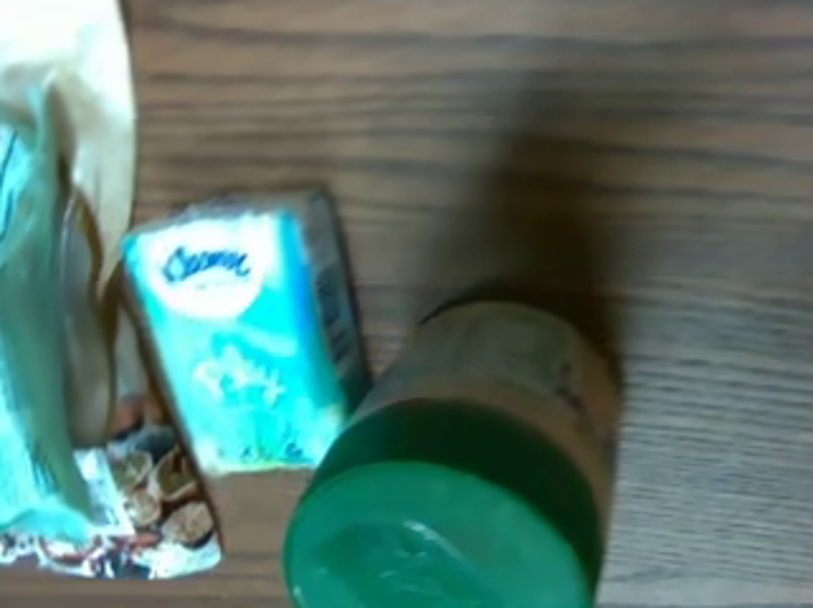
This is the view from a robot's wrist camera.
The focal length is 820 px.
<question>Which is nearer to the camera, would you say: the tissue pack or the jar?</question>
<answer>The jar is closer to the camera.</answer>
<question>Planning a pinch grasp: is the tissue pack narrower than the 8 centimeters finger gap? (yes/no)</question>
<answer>Yes</answer>
